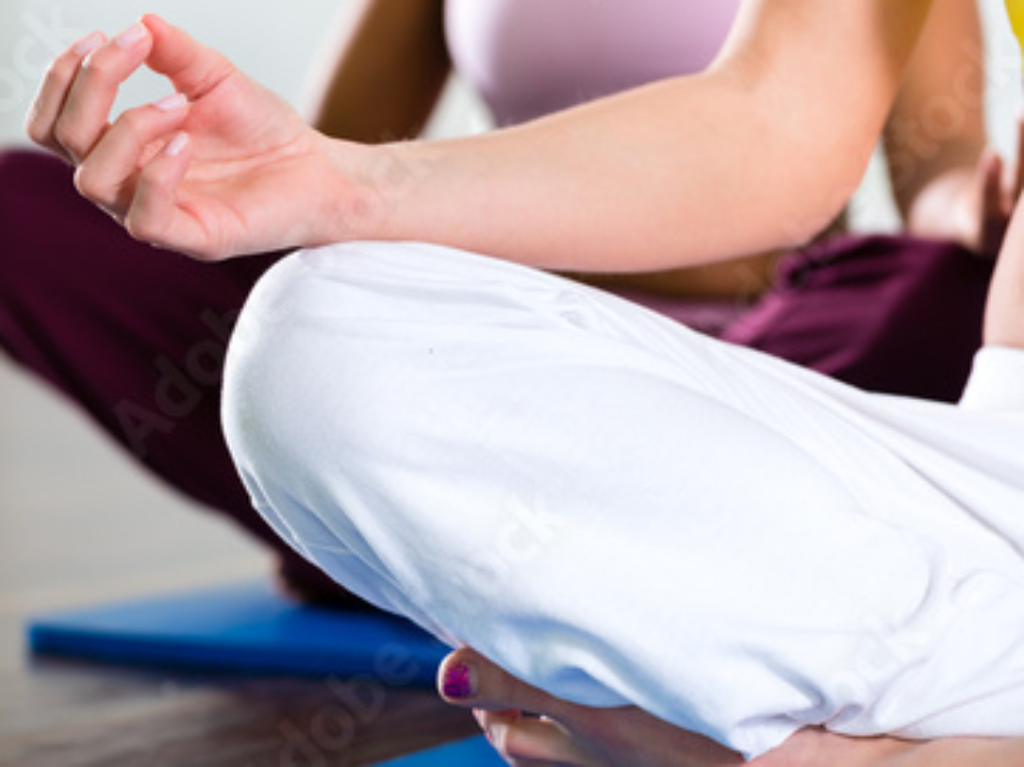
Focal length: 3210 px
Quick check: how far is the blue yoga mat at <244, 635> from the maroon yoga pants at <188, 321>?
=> 24 cm
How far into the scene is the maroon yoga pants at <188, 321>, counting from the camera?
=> 247 cm
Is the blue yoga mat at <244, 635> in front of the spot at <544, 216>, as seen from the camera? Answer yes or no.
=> no
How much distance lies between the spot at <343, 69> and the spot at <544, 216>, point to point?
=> 93 cm
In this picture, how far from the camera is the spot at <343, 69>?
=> 272 cm
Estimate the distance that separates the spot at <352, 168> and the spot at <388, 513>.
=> 19 cm
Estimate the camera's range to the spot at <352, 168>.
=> 175 cm
